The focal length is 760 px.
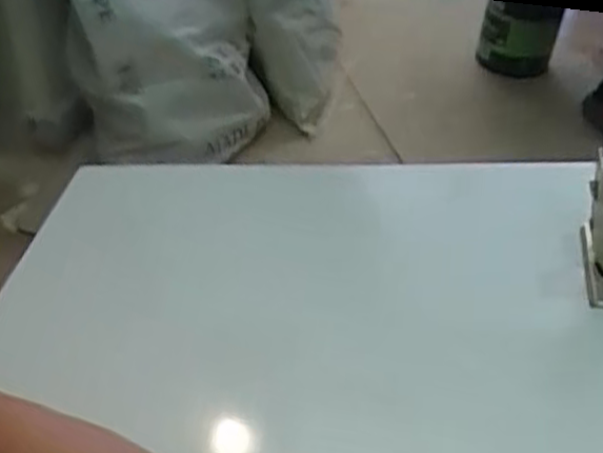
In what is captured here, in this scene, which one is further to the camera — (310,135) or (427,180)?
(310,135)

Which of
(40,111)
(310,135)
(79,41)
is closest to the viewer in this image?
(79,41)

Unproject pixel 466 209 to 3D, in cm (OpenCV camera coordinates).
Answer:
(12.5, -1.3, 57.5)

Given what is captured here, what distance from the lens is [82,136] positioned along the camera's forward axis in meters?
1.336

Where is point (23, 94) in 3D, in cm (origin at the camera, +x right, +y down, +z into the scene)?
(-49.6, -23.6, 134.8)

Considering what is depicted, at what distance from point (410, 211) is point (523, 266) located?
0.408 feet

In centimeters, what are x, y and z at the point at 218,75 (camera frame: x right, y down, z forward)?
(-14.5, -26.4, 132.3)

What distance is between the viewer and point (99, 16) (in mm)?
1154

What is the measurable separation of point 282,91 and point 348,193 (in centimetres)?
120.8

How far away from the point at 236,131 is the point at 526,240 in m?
0.877

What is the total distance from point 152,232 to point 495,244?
0.281m

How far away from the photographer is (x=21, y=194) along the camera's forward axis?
4.431ft

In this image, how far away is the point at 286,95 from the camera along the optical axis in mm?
1724

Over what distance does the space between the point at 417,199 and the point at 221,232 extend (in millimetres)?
152

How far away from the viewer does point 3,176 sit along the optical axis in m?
1.384

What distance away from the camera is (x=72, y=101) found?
1.313m

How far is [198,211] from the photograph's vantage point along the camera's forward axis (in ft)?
1.737

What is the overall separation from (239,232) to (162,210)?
59 mm

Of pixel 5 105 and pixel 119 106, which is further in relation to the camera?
pixel 5 105

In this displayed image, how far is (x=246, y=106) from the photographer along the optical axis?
135.5 cm

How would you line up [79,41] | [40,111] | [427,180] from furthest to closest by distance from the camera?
[40,111], [79,41], [427,180]

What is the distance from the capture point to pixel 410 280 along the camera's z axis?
27.60 inches
